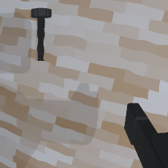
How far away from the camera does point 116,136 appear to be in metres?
0.248

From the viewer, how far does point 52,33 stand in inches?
10.08

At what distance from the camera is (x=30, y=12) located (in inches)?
10.28

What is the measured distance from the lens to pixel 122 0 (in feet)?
0.739

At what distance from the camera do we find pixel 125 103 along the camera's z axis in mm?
240

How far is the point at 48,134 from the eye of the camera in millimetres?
277

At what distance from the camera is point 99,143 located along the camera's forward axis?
0.842 ft
